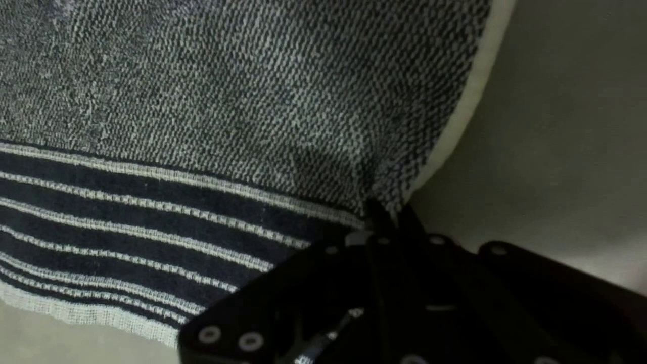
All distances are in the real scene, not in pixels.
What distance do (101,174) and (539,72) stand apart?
24.9cm

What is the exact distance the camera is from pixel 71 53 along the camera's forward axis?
220mm

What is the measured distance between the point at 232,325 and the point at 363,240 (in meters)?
0.063

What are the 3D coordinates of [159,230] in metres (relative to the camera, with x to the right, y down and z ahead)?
(-0.100, 0.028, 0.225)

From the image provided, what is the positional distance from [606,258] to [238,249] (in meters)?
0.179

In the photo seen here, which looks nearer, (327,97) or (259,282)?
(259,282)

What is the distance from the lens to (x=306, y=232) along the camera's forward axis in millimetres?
189

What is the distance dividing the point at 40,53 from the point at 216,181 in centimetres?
13.8

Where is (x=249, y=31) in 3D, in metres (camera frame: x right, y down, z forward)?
(-0.037, -0.075, 0.183)

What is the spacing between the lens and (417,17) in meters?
0.159

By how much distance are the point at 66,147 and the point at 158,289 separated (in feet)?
0.359

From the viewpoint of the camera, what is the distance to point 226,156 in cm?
20.2

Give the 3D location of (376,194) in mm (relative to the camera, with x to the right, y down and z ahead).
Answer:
(24, 5, 170)

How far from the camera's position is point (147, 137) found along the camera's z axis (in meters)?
0.217

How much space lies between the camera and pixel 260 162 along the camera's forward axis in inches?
7.69

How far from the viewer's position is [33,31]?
0.223 meters

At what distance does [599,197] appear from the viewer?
0.165m

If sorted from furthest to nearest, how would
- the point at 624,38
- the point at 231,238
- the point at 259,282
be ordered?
the point at 231,238 > the point at 624,38 > the point at 259,282

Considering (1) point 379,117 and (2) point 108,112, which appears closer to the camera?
(1) point 379,117

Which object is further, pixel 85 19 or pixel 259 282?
pixel 85 19

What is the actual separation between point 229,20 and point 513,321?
0.579 ft

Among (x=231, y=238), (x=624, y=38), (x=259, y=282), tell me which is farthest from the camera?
(x=231, y=238)

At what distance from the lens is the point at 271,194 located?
19.6 cm
